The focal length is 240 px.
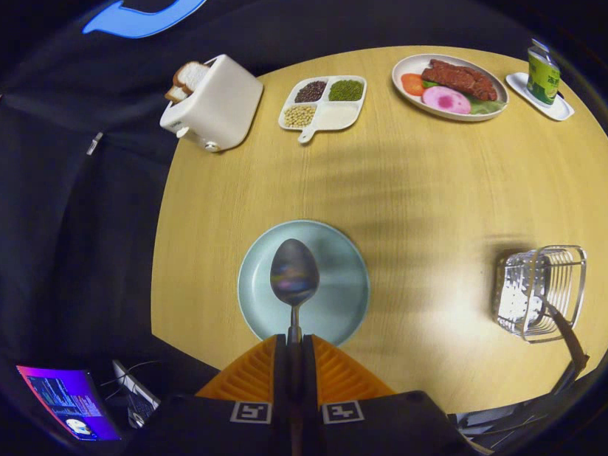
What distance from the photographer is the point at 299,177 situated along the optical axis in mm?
399

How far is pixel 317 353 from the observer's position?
10.7 cm

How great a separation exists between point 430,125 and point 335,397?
1.298 feet

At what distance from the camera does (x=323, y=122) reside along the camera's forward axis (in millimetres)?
386

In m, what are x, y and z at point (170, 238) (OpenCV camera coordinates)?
(-0.326, 0.025, 0.527)

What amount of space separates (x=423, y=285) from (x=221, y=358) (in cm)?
39.0

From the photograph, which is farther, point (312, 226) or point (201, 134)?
point (201, 134)

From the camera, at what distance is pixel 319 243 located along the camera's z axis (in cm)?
33.9

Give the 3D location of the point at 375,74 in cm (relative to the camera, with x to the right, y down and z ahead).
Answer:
(14.7, -36.5, 38.3)

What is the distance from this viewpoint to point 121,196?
769mm

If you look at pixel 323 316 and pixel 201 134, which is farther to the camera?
pixel 201 134

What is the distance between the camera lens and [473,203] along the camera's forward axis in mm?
259

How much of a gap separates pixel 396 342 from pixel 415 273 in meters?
0.105

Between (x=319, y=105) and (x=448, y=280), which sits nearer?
(x=448, y=280)

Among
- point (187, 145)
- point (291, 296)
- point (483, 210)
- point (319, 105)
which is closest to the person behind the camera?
point (291, 296)

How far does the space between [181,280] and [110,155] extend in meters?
0.750

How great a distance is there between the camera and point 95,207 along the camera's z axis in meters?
0.672

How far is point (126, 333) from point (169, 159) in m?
0.894

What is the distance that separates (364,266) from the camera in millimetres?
286

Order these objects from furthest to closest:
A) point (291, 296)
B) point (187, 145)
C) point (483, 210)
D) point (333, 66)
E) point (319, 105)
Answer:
1. point (187, 145)
2. point (333, 66)
3. point (319, 105)
4. point (483, 210)
5. point (291, 296)

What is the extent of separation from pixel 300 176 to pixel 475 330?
37.0cm

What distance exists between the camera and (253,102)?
485 mm

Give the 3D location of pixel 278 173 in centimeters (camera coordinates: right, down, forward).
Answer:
(-4.5, -11.2, 42.3)
